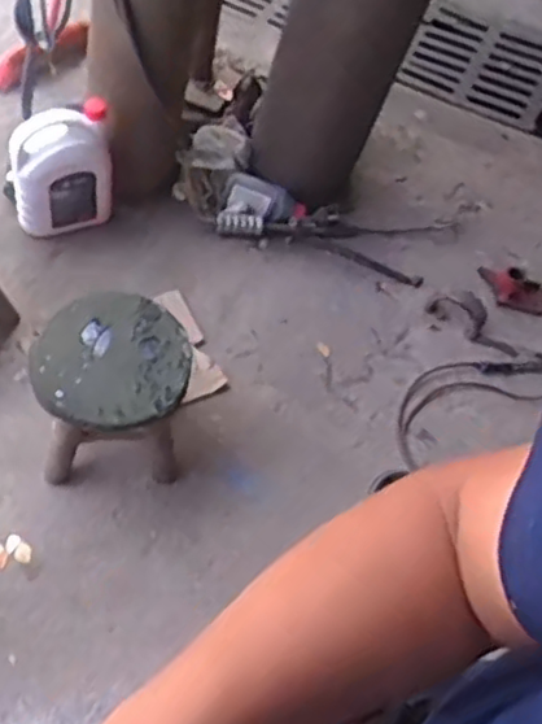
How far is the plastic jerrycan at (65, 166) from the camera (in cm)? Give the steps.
Edge pixels: (56, 107), (56, 235)
True size ≈ 27.6 cm
Apparent size = 235 − 107 = 128 px
Focal length ≈ 810 px
Depth = focal length × true size / apparent size = 810 × 27.6 / 128 = 174.7 cm
